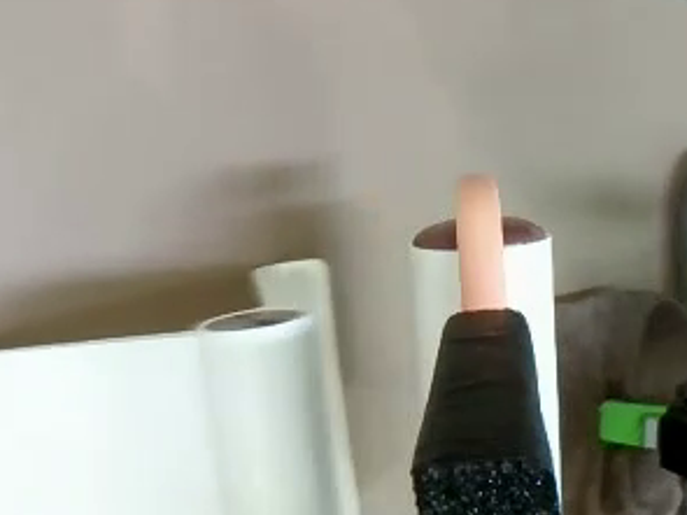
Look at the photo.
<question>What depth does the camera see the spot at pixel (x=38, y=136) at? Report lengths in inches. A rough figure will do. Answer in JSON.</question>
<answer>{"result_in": 9}</answer>
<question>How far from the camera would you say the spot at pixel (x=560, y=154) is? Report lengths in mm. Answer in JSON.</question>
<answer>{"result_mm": 410}</answer>
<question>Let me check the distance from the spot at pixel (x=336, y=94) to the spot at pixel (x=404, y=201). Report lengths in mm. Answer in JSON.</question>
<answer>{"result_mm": 53}</answer>
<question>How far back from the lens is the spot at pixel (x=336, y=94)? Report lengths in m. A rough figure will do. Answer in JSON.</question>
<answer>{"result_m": 0.31}</answer>
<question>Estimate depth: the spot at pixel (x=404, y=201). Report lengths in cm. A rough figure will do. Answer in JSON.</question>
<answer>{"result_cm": 34}</answer>
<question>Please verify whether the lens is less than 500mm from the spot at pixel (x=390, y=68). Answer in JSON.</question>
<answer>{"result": true}</answer>
